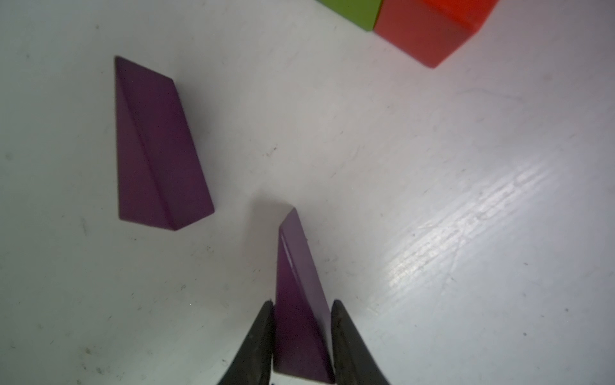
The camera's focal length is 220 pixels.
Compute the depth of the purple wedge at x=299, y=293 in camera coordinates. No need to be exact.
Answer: It's roughly 3 inches from the lens.
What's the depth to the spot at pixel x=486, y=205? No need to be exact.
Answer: It's 4 inches away.
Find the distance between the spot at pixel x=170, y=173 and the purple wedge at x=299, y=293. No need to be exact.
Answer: The distance is about 3 inches.
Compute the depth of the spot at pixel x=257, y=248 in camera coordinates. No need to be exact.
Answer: Roughly 4 inches.
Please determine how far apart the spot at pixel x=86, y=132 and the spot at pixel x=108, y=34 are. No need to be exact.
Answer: About 2 inches, straight-line.
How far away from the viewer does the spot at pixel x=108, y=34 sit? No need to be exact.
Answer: It's about 4 inches away.
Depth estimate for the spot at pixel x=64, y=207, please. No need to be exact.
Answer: The depth is 5 inches.
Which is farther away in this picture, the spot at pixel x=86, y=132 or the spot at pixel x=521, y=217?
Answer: The spot at pixel x=86, y=132 is the more distant one.
